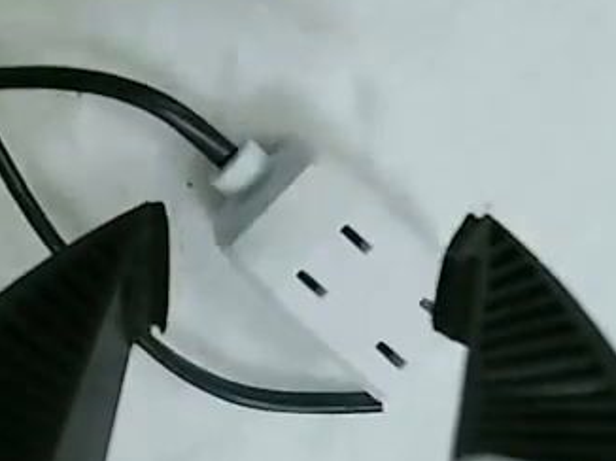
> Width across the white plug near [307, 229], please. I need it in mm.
Best guess: 29 mm.
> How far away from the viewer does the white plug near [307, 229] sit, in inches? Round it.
Roughly 7 in from the viewpoint.
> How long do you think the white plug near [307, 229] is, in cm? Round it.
I'd say 6 cm.
